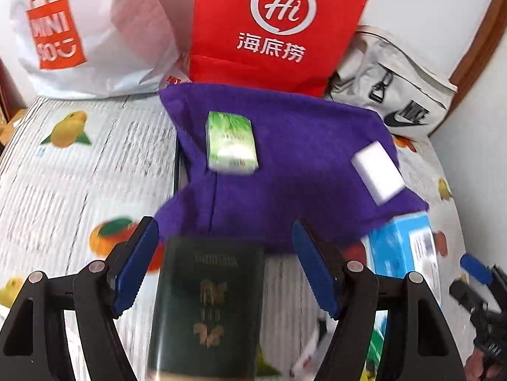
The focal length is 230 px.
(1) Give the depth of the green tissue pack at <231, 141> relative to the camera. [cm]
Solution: 25.6 centimetres
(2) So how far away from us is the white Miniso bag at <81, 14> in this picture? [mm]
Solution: 161 millimetres
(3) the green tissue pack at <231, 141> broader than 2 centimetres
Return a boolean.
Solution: True
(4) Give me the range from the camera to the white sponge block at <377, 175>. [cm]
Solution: 26.9 centimetres
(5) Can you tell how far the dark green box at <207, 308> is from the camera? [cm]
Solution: 13.4 centimetres
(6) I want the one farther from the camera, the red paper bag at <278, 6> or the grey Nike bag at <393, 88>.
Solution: The grey Nike bag
